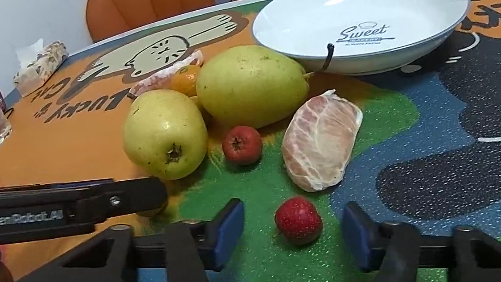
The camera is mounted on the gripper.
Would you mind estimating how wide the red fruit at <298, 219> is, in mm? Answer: 21 mm
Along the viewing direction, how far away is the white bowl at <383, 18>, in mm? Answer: 321 mm
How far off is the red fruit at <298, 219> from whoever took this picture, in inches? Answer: 6.2 in
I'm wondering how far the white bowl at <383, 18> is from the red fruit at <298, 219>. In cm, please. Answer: 24.3 cm
